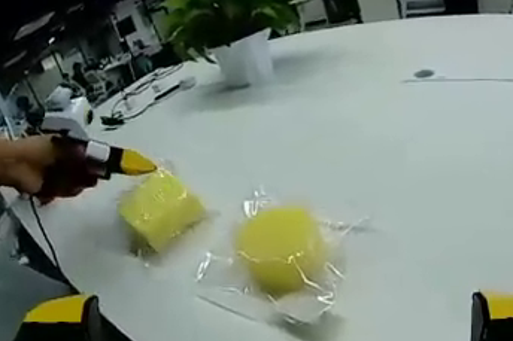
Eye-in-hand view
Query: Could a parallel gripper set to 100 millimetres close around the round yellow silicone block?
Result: Yes.
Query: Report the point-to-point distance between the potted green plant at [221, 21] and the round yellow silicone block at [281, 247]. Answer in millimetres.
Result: 619
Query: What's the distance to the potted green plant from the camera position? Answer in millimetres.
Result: 696
